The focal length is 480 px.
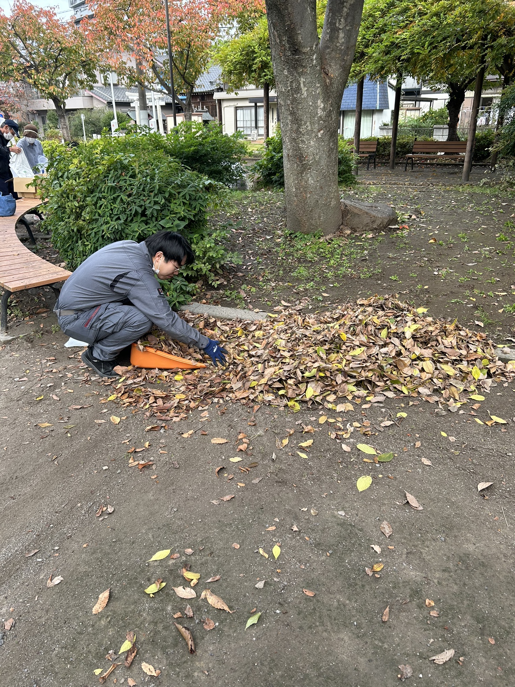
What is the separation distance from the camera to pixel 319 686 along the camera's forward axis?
1669 mm

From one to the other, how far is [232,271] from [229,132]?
32069 mm

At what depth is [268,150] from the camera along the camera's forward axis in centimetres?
970

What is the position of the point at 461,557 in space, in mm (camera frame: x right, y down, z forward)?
(903, 950, 2123)

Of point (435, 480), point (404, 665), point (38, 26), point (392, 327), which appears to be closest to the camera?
point (404, 665)

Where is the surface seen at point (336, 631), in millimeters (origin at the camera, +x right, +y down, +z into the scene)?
(304, 1110, 1844)

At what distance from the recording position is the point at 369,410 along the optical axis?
3174mm

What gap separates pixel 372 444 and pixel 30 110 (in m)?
46.9

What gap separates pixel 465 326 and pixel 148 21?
64.3 feet

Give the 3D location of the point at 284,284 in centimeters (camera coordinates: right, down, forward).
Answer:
(30, -64, 525)

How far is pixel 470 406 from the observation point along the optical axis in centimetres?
318

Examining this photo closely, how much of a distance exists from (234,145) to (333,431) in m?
7.43

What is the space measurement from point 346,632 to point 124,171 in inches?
178

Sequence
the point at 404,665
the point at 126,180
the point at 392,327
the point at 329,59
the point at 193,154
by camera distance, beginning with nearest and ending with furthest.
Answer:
the point at 404,665 < the point at 392,327 < the point at 126,180 < the point at 329,59 < the point at 193,154

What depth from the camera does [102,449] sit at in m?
3.02

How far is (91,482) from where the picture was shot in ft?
9.01

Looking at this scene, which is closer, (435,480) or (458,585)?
(458,585)

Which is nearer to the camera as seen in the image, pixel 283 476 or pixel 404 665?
pixel 404 665

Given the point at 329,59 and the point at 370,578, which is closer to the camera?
the point at 370,578

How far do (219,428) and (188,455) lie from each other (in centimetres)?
30

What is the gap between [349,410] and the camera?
125 inches

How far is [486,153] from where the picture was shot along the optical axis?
640 inches

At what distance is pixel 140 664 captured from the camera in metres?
1.78
